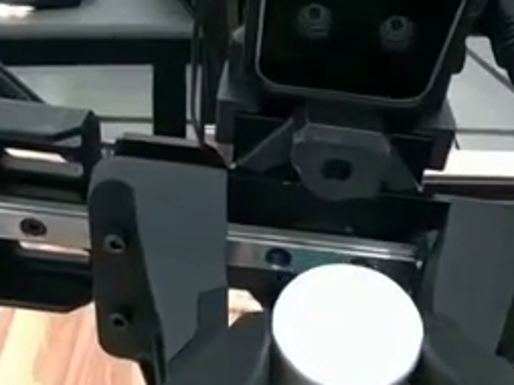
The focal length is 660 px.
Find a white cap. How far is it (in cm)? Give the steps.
Position in the image: (347, 317)
Endpoints: (276, 356), (417, 356)
Apparent span = 417 - 276 = 141 px
Physical span ≈ 2.0 cm
Distance from the camera = focal length · physical span / apparent span = 660 · 2.0 / 141 = 9.4 cm
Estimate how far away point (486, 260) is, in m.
0.14
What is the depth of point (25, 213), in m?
0.16
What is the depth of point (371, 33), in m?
0.15
